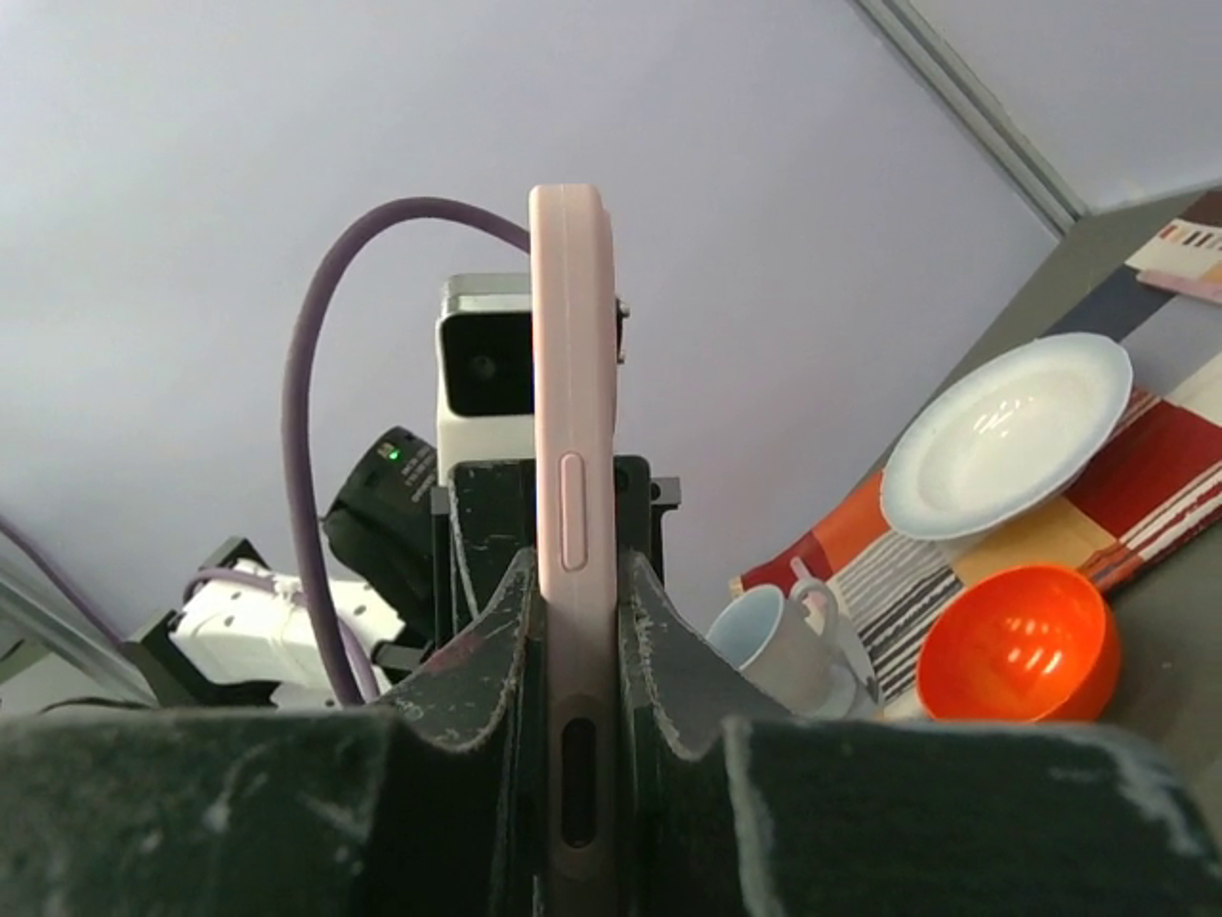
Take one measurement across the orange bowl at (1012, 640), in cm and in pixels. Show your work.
Physical size ≈ 11.0 cm
Edges: (923, 643), (1119, 643)
Size in pixels = 1119 - 923 = 196 px
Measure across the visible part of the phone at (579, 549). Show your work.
Physical size ≈ 1.2 cm
Edges: (537, 551), (615, 549)
Size in pixels = sqrt((615 - 537)^2 + (551 - 549)^2) = 78 px
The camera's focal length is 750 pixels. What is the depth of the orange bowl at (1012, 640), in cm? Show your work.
Depth = focal length * physical size / size in pixels = 750 * 11.0 / 196 = 42.1 cm
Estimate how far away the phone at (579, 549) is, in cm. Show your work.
Depth = focal length * physical size / size in pixels = 750 * 1.2 / 78 = 11.5 cm
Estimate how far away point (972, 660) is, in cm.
44.1
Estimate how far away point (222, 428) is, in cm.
73.7
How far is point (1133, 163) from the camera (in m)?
0.727
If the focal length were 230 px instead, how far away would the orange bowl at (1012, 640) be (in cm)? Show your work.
Depth = focal length * physical size / size in pixels = 230 * 11.0 / 196 = 12.9 cm
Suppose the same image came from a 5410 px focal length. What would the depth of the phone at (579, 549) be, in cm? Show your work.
Depth = focal length * physical size / size in pixels = 5410 * 1.2 / 78 = 83.2 cm
